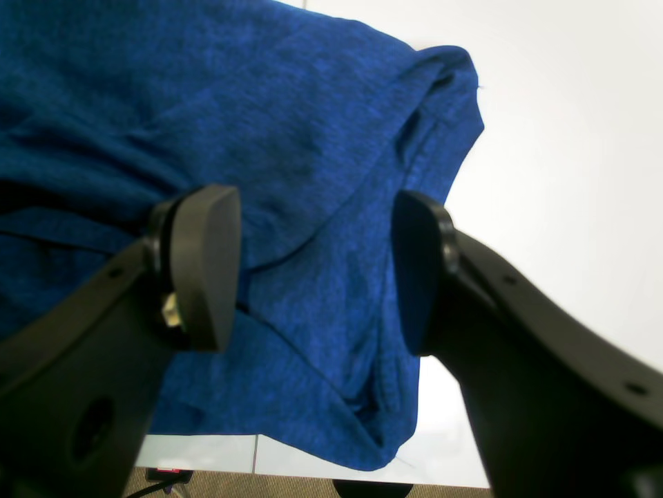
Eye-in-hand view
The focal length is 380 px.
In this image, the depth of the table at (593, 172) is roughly 20.1 cm.
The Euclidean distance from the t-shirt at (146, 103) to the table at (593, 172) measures 22.1 cm.
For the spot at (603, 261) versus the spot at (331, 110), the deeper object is the spot at (603, 261).
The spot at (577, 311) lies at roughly 20.6 cm from the camera.
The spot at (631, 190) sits 20.5 cm from the camera.
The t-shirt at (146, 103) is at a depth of 16.3 cm.
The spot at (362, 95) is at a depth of 16.9 cm.
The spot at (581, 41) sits 19.6 cm from the camera.
